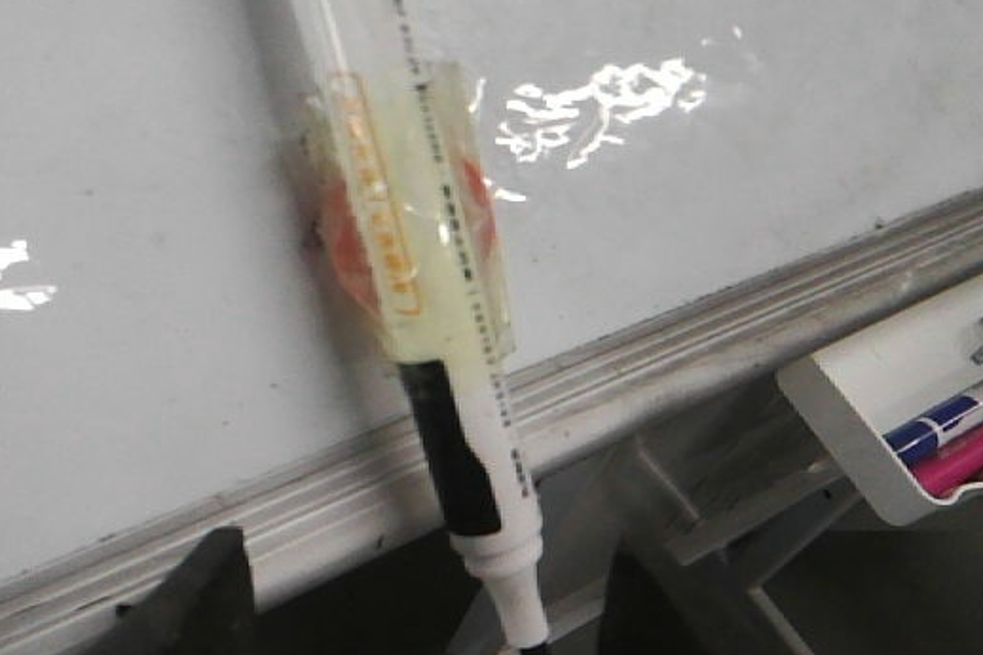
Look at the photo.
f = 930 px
[request] Ignoring left-right and up-down, how far ahead of the fingers along the gripper's axis is the marker at [407, 221] in centimetres? A rough figure will do. Return JSON.
[reply] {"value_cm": 3}
[request] How far must the end effector travel sideways and vertically to aim directly at the marker at [407, 221] in centimetres? A rough figure will do. Return JSON. Count right and up as positive.
[reply] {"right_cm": 0, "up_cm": 4}
